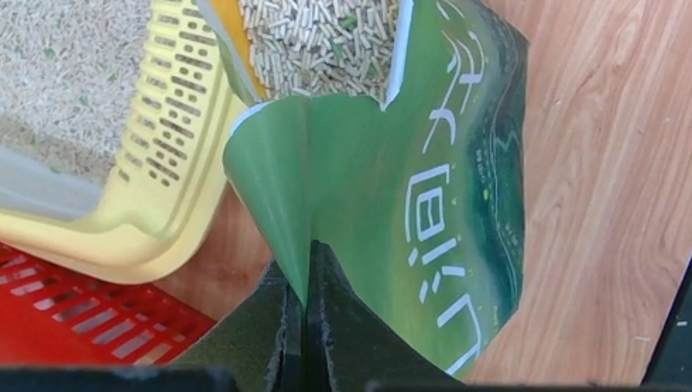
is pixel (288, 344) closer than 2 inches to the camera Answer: no
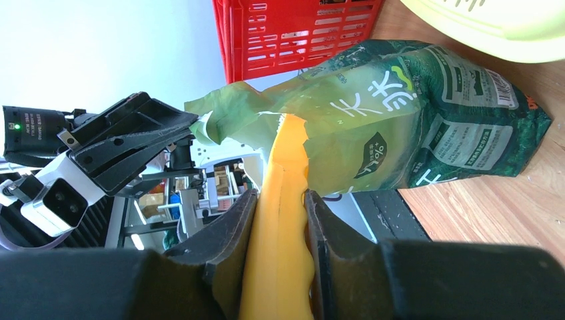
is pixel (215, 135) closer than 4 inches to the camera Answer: no
